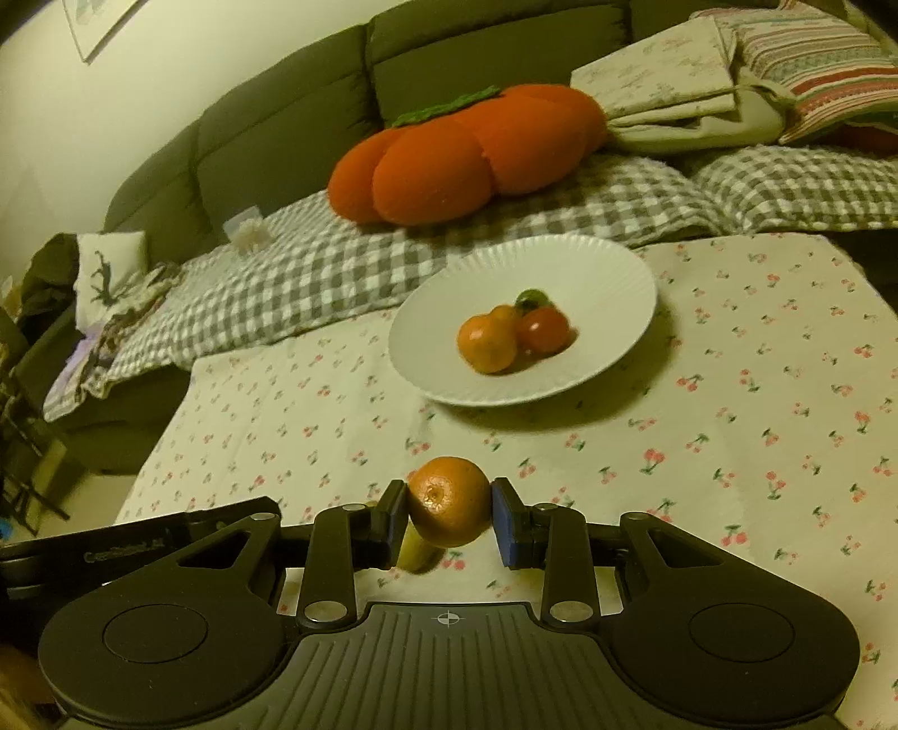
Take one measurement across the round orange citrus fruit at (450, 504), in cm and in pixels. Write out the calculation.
Real span ≈ 3.0 cm
Endpoints: (449, 456), (451, 547)
Apparent span = √((451 − 449)² + (547 − 456)²) = 91 px
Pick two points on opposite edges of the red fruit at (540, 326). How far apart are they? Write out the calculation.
Real span ≈ 3.4 cm
Endpoints: (533, 311), (554, 353)
Apparent span = √((554 − 533)² + (353 − 311)²) = 47 px
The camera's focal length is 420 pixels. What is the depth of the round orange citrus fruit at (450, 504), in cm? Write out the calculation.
Depth = focal length × real span ÷ apparent span = 420 × 3.0 ÷ 91 = 13.8 cm
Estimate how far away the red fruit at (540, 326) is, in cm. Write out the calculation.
Depth = focal length × real span ÷ apparent span = 420 × 3.4 ÷ 47 = 30.4 cm
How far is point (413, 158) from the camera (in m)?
0.380
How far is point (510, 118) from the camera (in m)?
0.362
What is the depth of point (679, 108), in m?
0.398
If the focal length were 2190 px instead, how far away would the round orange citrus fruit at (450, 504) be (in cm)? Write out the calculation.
Depth = focal length × real span ÷ apparent span = 2190 × 3.0 ÷ 91 = 72.2 cm
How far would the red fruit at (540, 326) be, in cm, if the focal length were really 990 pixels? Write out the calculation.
Depth = focal length × real span ÷ apparent span = 990 × 3.4 ÷ 47 = 71.6 cm
